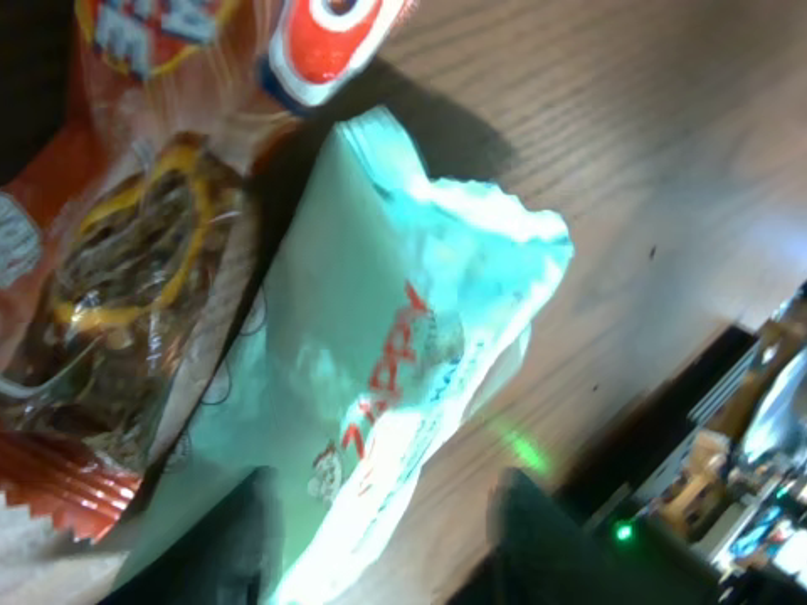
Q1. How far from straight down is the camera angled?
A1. 53 degrees

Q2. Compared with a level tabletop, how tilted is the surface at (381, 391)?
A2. 71 degrees

